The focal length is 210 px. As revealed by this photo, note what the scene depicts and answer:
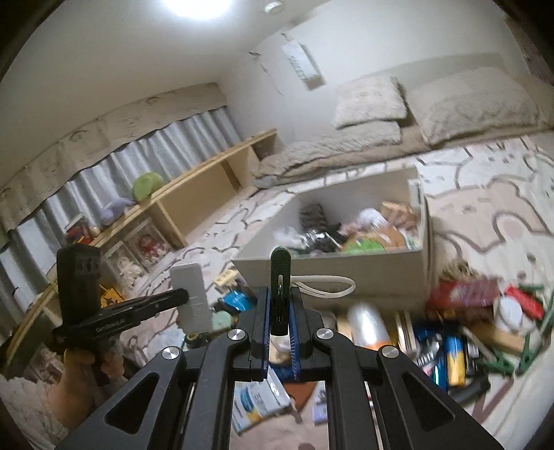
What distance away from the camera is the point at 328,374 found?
2.63 inches

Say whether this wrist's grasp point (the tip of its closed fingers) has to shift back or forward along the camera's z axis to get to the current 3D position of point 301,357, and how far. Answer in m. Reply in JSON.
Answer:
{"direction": "back", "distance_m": 0.058}

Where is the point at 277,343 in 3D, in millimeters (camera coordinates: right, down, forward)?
(-2, 141, 264)

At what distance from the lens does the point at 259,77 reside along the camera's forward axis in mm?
1210

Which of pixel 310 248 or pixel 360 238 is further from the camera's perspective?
pixel 310 248

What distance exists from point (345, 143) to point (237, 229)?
62.6cm

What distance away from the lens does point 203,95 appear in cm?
129.5

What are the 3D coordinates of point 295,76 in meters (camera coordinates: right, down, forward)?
(0.103, -1.061, 1.107)

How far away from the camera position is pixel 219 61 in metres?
1.053

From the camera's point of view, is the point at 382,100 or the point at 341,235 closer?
the point at 341,235

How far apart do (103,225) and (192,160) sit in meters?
0.804

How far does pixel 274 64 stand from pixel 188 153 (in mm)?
849

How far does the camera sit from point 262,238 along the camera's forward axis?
439 mm

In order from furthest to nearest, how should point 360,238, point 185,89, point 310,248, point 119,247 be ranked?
point 185,89 → point 119,247 → point 310,248 → point 360,238

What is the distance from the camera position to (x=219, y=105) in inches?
55.45

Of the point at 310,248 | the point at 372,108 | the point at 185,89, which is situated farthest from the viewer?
the point at 185,89

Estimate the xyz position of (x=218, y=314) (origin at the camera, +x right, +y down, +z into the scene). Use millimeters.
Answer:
(-125, 156, 406)

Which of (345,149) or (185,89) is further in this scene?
(185,89)

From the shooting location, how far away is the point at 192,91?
122.0cm

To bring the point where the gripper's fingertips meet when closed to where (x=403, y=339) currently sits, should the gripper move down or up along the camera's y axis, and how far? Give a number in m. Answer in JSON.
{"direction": "down", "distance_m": 0.077}

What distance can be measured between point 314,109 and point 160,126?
1.002m

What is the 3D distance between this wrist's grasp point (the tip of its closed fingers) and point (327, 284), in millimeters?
156

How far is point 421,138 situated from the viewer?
66.0 centimetres

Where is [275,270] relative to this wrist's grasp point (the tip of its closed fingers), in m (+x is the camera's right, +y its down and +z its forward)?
(-0.003, -0.020, -0.020)

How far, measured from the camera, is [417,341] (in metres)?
0.187

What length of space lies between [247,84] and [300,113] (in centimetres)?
48.8

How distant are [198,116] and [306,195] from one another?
4.162ft
